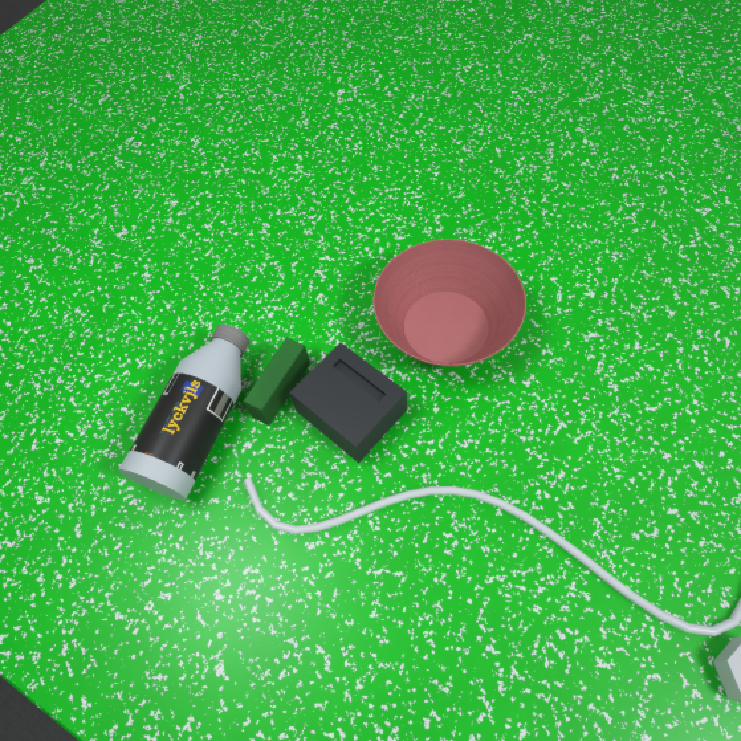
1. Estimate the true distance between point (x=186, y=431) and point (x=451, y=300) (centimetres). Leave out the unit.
26
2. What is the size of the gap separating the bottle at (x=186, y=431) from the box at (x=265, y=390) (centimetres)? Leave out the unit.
1
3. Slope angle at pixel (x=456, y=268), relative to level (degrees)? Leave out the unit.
59
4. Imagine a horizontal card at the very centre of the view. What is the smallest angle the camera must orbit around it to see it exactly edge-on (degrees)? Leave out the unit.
62
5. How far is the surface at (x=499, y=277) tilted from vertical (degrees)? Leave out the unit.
28
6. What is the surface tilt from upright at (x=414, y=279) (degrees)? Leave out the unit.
31
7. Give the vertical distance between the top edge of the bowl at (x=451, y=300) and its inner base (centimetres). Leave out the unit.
4
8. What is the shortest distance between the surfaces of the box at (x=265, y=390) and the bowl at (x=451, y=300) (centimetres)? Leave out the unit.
6
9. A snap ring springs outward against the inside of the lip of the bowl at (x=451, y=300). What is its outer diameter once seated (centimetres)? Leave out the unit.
12
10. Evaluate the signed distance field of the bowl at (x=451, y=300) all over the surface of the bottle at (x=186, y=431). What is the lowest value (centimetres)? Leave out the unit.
11
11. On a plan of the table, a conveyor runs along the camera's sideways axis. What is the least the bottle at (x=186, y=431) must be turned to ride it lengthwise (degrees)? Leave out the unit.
70
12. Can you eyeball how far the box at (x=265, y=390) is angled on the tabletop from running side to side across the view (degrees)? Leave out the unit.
62
